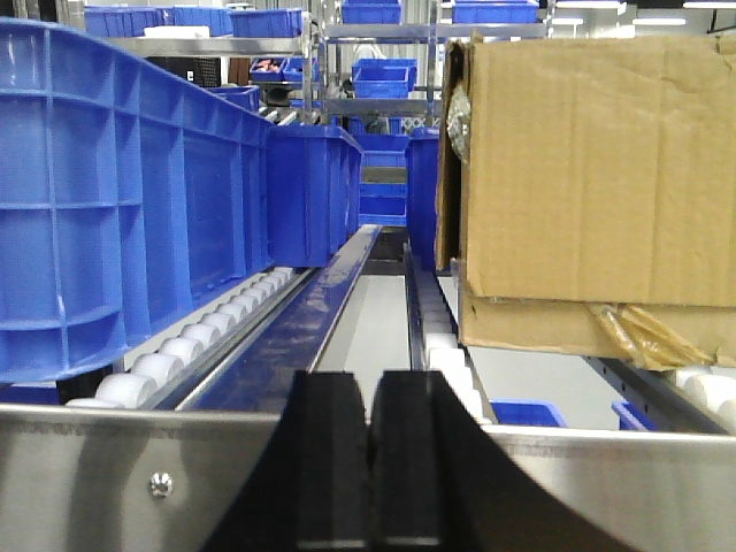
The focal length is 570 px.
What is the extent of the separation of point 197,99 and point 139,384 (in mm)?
214

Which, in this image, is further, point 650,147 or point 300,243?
point 300,243

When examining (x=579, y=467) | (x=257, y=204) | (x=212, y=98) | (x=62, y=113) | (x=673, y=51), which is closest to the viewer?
(x=579, y=467)

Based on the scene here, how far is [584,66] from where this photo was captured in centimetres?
33.8

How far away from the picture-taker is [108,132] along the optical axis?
297mm

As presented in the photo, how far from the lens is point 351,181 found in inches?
38.16

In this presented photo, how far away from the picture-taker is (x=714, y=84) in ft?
1.089

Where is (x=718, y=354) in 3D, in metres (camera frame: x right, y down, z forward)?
(0.216, 0.060, 0.353)

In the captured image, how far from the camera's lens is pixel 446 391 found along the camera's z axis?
106 millimetres

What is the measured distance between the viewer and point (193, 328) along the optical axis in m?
0.420

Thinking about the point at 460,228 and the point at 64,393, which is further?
the point at 460,228

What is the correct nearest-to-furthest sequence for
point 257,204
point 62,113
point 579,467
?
point 579,467 → point 62,113 → point 257,204

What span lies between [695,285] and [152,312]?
0.329 metres

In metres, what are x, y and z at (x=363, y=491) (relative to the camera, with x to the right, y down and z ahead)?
(0.000, 0.033, 0.081)

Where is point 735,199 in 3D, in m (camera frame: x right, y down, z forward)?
(0.216, -0.034, 0.337)

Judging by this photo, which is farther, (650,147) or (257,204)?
(257,204)

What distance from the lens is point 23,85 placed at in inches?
10.04

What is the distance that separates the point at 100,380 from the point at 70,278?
65 millimetres

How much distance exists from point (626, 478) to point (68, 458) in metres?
0.206

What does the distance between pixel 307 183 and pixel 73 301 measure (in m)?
0.409

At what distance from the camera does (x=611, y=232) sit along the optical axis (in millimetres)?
348

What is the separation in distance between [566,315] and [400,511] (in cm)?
31.2

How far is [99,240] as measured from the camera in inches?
11.66
